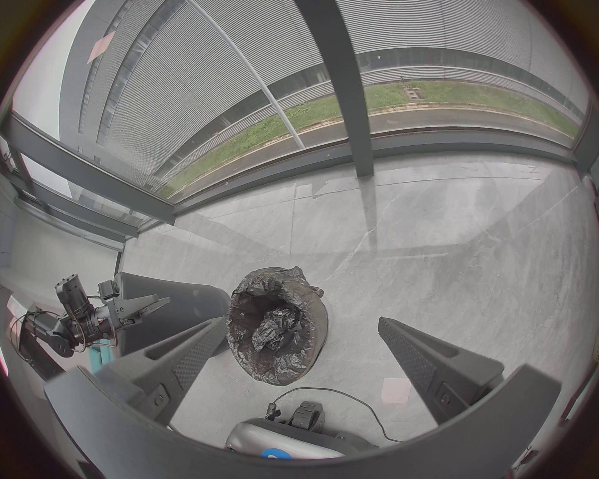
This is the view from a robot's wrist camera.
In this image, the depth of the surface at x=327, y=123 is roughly 50.7 cm.
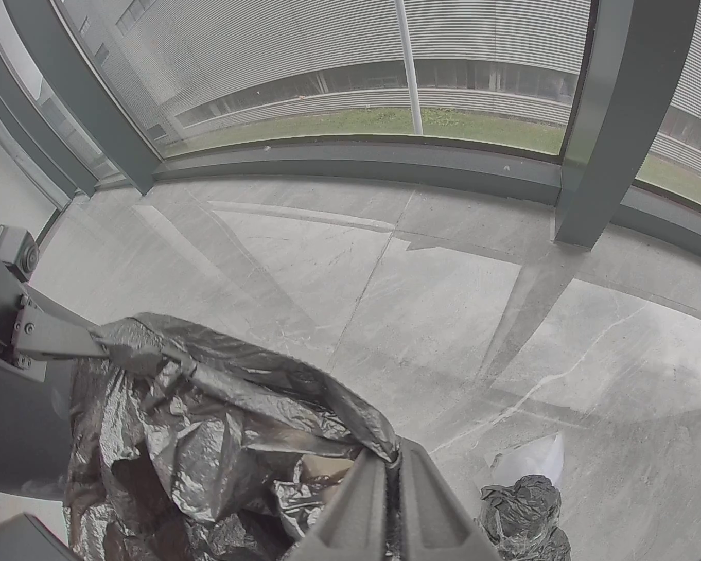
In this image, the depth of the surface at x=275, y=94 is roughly 54.6 cm.
